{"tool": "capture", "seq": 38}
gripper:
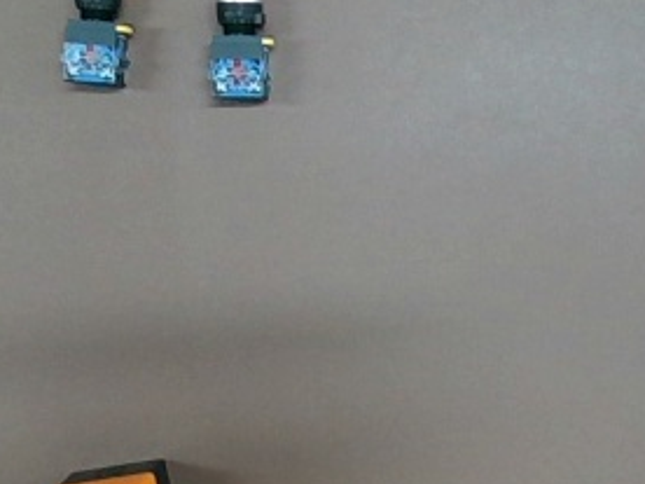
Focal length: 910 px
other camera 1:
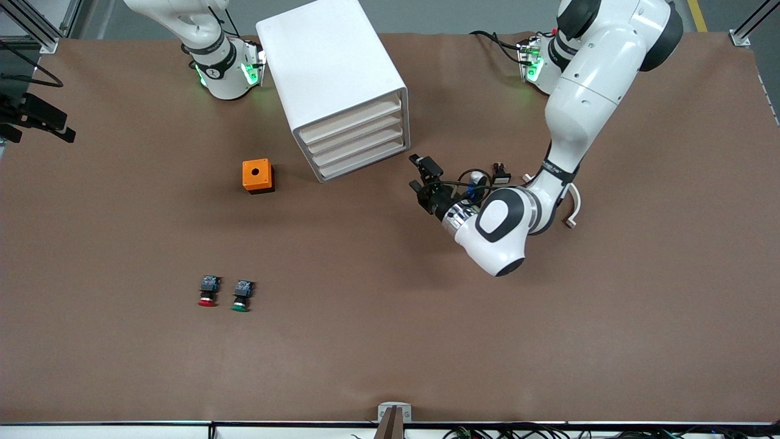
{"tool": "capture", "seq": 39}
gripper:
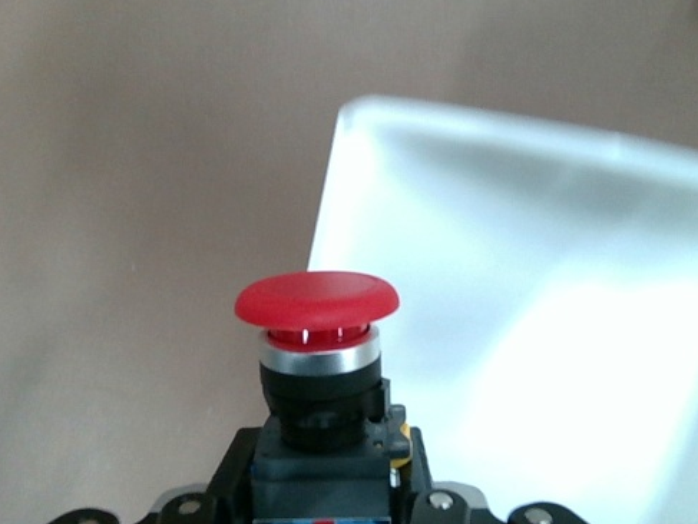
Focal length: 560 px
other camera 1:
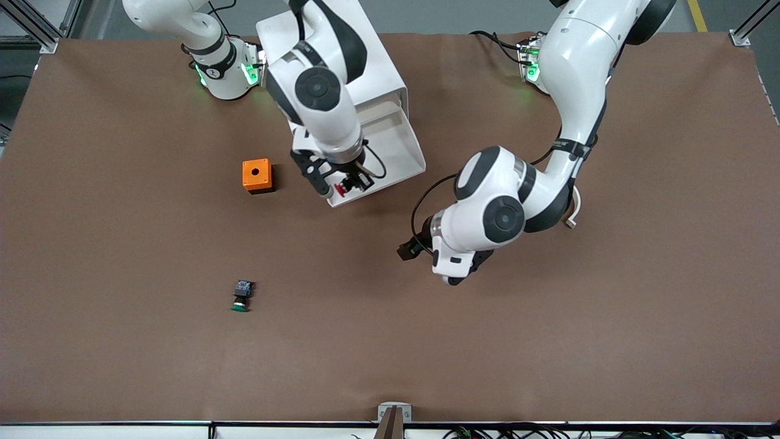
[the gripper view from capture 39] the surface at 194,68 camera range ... 34 centimetres
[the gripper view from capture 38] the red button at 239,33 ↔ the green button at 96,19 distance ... 9 centimetres
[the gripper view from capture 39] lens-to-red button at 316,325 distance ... 12 centimetres
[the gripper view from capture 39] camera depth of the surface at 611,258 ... 29 centimetres
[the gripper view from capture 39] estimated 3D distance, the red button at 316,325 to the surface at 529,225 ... 21 centimetres
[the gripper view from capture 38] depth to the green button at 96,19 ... 60 centimetres
